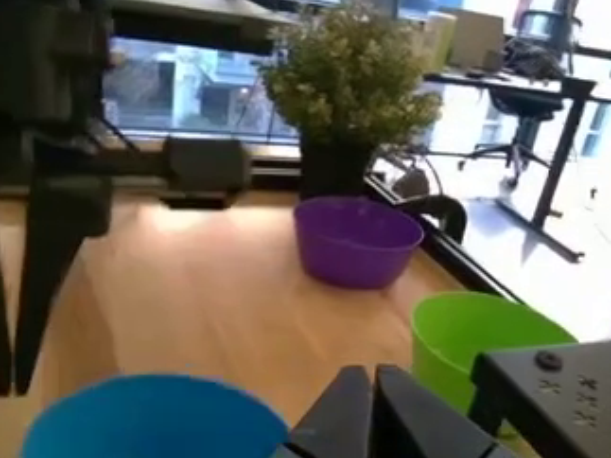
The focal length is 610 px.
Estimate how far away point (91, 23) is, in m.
0.22
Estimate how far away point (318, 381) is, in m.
0.41
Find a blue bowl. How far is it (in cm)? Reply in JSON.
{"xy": [144, 451], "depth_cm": 30.7}
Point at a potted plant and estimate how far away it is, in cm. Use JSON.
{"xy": [341, 74], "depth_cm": 58.4}
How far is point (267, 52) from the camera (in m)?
1.13
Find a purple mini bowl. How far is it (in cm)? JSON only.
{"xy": [354, 262], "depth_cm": 52.3}
